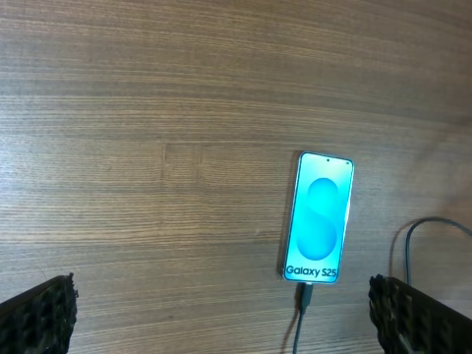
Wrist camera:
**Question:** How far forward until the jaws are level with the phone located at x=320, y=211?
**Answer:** 24.0cm

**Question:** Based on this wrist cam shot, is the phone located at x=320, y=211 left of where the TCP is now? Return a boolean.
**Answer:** false

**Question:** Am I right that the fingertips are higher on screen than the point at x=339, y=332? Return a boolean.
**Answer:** true

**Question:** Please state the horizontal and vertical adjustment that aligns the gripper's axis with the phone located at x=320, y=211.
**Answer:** 10.3cm to the right, 12.3cm down

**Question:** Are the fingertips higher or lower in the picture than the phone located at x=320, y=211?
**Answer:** lower

